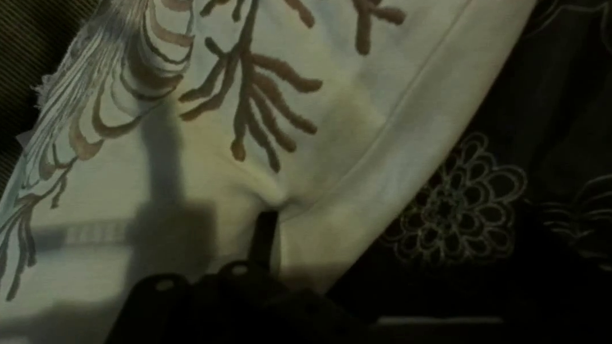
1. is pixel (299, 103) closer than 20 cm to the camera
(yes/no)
yes
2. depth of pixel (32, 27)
Approximately 46.5 cm.
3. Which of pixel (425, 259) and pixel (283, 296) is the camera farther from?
Pixel (425, 259) is more distant.
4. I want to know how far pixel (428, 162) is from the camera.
About 12.6 cm from the camera.
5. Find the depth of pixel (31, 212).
Estimated at 16.2 cm.
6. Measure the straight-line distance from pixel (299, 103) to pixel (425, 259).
Roughly 6.6 cm.
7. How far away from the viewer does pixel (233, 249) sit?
14.0 cm.
